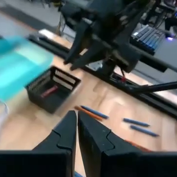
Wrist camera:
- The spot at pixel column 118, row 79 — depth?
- It's 68.2 centimetres away.
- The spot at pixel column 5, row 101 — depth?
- It's 40.9 centimetres away.
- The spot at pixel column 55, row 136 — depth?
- It's 6.7 centimetres away.
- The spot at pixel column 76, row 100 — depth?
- It's 52.0 centimetres away.
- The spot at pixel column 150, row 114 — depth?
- It's 60.7 centimetres away.
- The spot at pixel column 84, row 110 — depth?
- It's 49.4 centimetres away.
